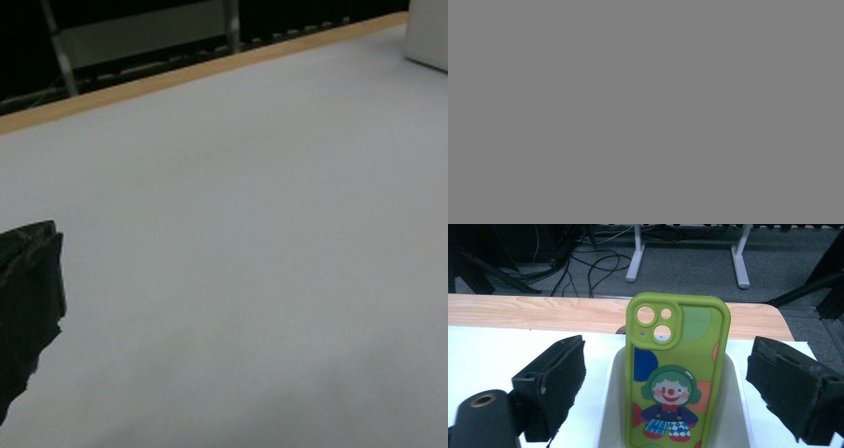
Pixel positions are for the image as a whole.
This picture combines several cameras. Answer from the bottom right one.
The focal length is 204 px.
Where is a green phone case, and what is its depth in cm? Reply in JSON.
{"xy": [677, 364], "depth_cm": 16.1}
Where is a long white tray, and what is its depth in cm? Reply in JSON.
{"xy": [739, 411], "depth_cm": 14.3}
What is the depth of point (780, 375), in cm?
7.6
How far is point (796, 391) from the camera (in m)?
0.069
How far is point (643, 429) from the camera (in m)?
0.184
